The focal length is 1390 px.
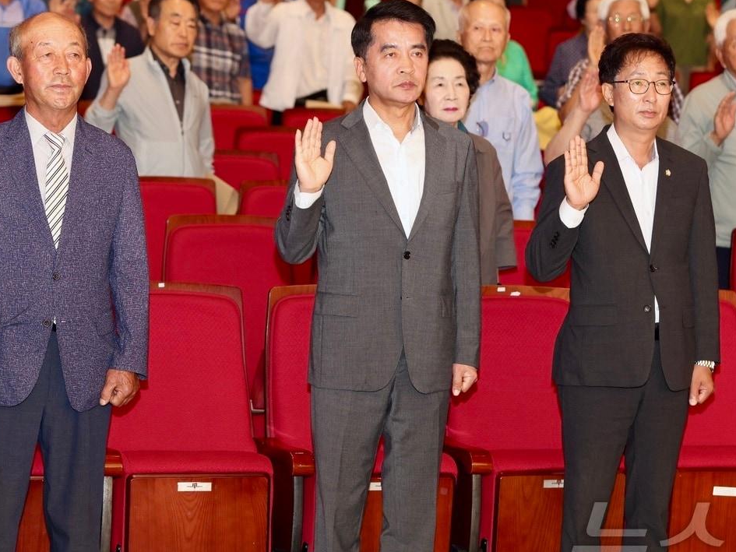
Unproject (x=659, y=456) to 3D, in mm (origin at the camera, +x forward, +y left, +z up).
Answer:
(3194, -664, -412)

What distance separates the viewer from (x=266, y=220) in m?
4.28

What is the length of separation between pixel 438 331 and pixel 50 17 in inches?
42.0

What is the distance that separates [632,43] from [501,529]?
120 centimetres

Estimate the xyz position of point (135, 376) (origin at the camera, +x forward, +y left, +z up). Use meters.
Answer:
(2.98, 0.50, -0.22)

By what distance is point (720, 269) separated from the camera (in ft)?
16.0

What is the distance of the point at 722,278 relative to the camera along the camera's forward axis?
16.0ft

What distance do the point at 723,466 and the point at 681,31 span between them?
634 centimetres

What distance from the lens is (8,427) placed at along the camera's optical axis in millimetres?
2875

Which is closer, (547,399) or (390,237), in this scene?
(390,237)

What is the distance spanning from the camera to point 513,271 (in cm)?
433

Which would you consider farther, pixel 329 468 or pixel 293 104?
pixel 293 104

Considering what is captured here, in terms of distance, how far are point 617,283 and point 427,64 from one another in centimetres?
66

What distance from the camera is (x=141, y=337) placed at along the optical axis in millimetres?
2982

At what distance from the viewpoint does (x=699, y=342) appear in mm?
3230

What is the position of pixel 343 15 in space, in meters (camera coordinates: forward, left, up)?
(7.48, 0.13, 1.41)

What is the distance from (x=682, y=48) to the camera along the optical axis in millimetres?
9385

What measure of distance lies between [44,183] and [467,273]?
93cm

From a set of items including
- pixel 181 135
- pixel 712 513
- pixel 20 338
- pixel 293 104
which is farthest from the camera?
pixel 293 104

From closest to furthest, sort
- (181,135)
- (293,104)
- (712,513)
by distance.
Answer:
1. (712,513)
2. (181,135)
3. (293,104)

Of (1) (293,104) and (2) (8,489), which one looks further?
(1) (293,104)

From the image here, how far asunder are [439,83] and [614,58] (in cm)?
71

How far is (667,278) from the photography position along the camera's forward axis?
10.4ft
